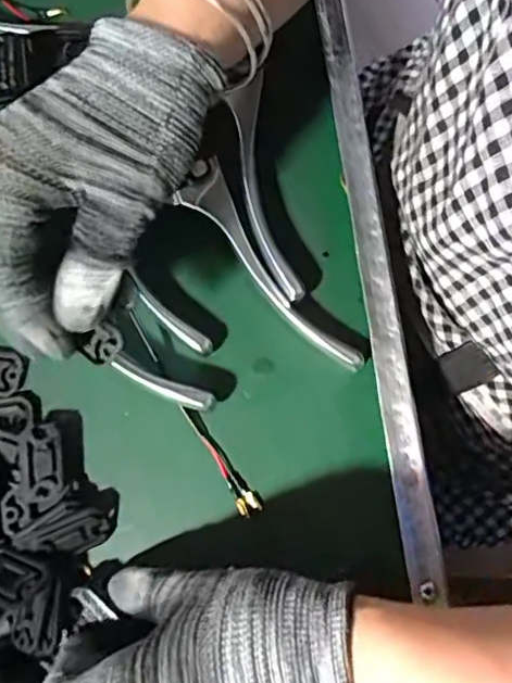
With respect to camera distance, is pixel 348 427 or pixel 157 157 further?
pixel 348 427

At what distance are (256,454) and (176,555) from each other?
63mm

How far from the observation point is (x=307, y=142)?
0.354 metres

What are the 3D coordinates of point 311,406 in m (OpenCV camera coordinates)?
(0.031, 0.032, 0.343)

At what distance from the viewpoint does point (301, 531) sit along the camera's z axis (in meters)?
0.333

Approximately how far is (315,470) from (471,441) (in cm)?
12.9

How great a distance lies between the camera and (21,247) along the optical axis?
0.763 feet

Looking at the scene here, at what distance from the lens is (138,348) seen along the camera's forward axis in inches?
13.23

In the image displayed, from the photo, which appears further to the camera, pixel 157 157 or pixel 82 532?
pixel 82 532

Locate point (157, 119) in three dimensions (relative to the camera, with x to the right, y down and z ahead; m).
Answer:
(-0.035, -0.082, 0.222)

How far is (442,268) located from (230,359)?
127 millimetres

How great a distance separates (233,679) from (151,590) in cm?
7.0

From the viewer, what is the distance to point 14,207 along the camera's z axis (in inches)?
8.81

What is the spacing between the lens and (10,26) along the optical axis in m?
0.370

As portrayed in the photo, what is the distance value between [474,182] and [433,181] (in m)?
0.039

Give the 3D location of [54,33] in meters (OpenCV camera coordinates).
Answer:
(-0.121, -0.190, 0.367)

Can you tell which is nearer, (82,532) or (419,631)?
(419,631)

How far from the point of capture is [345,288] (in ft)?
1.146

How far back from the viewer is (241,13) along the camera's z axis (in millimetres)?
237

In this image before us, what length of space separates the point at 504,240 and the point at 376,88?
0.950 feet

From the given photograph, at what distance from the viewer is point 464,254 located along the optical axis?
258 millimetres
